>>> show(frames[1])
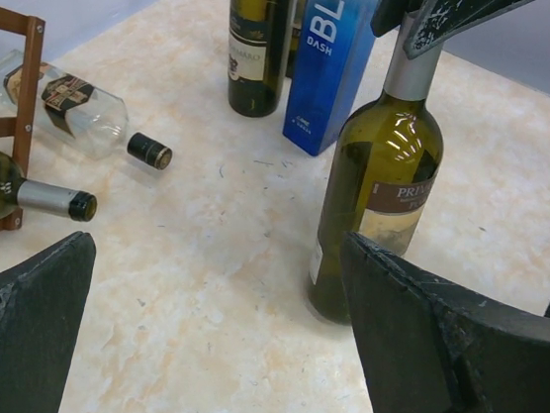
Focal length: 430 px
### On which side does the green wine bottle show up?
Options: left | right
right

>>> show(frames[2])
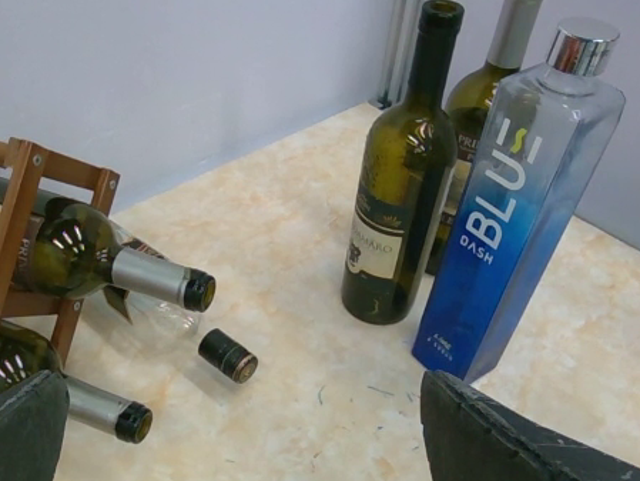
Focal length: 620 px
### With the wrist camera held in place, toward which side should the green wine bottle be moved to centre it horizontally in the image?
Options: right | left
right

